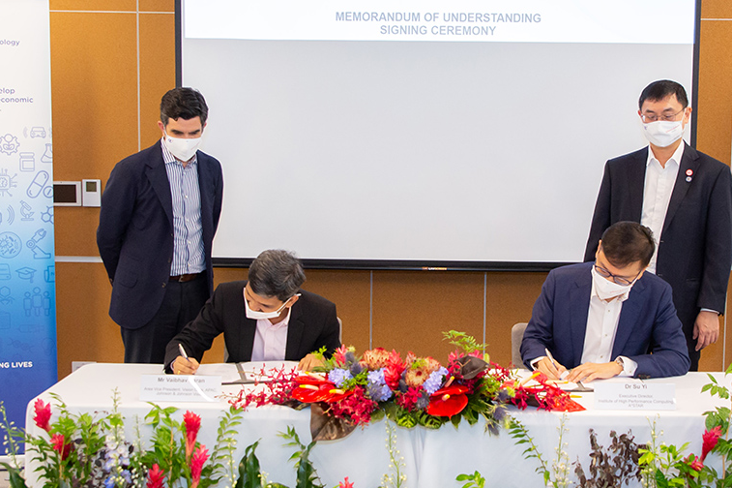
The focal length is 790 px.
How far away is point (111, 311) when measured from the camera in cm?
338

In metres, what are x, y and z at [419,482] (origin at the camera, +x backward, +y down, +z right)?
(-2.11, 0.63, 0.14)

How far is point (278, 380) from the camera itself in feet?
7.32

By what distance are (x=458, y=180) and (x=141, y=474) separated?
7.40 feet

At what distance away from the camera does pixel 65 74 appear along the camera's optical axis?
412 cm

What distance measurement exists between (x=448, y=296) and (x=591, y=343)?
4.74ft

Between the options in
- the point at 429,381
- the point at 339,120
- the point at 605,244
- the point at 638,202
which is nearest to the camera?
the point at 429,381

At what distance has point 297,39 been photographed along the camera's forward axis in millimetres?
3820

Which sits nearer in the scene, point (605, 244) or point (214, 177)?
point (605, 244)

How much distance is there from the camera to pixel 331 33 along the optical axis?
380cm

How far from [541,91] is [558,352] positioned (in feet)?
5.09

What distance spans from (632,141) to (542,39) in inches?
26.4

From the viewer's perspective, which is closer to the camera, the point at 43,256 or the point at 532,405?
the point at 532,405

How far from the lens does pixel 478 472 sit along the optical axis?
2082 mm

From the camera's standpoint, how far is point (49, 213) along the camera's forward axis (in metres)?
3.71

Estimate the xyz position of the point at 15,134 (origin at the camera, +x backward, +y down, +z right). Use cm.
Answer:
(-366, -50, -157)

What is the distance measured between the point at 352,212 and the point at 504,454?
204 cm

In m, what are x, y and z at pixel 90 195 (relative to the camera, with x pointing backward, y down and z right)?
(-4.17, -0.25, -1.41)

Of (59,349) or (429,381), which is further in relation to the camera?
(59,349)

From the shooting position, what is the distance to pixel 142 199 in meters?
3.30

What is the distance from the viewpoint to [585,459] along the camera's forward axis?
2.09 metres

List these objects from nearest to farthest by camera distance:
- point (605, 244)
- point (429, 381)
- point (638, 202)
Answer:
point (429, 381)
point (605, 244)
point (638, 202)

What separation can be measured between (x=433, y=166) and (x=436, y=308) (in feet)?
2.47
